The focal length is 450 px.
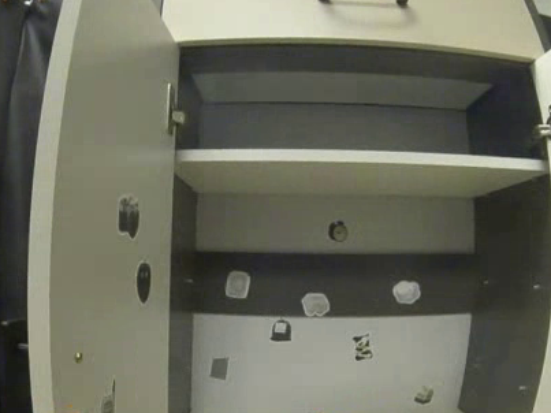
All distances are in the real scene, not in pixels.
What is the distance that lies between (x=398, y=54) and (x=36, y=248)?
471 millimetres

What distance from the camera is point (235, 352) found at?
0.658 metres

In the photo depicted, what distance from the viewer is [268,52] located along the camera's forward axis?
50.4 centimetres

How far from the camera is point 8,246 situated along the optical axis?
0.749 meters

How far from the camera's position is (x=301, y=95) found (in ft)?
2.174

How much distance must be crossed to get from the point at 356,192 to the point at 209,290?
0.936 ft

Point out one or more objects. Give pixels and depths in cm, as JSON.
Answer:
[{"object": "cabinet", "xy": [346, 3], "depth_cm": 48.3}]

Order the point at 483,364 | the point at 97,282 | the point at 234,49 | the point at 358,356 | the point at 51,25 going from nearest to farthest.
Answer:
1. the point at 97,282
2. the point at 234,49
3. the point at 483,364
4. the point at 358,356
5. the point at 51,25

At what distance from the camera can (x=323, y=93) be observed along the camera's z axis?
65.2cm

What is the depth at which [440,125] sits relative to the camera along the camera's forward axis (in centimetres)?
71.6

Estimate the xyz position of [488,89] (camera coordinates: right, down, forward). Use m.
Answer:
(0.332, -0.202, 0.593)

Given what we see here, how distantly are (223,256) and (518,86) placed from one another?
53.2 cm

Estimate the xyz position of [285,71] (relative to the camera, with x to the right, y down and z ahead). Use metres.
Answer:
(0.018, -0.207, 0.569)

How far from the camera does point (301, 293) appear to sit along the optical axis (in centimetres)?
67.4

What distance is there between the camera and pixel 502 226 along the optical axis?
0.593 m

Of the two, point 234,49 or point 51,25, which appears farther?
point 51,25

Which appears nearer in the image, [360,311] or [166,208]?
[166,208]

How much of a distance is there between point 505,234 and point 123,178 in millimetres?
533
